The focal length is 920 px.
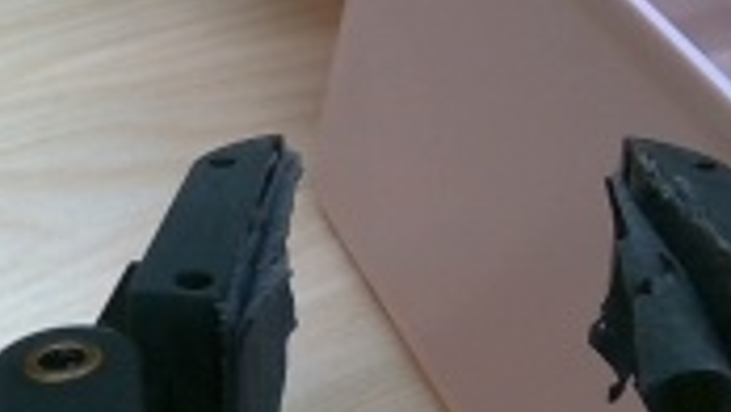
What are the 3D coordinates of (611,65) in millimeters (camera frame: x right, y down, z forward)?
(39, -22, 142)

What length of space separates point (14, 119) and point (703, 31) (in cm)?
23.7

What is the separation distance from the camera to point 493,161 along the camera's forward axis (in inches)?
7.05

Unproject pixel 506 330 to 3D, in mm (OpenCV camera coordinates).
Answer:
(30, 26, 193)

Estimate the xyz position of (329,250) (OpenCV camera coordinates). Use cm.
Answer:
(-1.0, 1.2, 25.4)

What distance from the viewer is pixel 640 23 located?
0.133m

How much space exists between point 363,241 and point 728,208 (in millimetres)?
155

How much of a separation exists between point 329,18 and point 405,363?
0.453 feet

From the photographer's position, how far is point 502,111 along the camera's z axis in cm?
17.2

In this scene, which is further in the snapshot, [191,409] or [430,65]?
[430,65]

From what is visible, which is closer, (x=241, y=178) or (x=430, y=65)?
(x=241, y=178)

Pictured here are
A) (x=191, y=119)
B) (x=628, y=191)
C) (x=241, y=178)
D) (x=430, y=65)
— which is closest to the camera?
(x=241, y=178)

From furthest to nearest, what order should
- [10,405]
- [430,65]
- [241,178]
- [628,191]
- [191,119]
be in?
1. [191,119]
2. [430,65]
3. [628,191]
4. [241,178]
5. [10,405]

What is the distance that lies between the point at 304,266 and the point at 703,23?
7.05 inches

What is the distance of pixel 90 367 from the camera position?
0.069 meters

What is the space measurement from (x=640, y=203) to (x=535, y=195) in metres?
0.067

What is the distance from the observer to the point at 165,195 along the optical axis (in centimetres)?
25.6

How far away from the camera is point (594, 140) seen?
0.151m

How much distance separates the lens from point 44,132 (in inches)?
10.30

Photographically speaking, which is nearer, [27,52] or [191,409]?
[191,409]

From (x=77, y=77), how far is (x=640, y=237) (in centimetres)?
22.0

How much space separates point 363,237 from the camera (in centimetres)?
23.9

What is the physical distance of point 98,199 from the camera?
0.821 feet
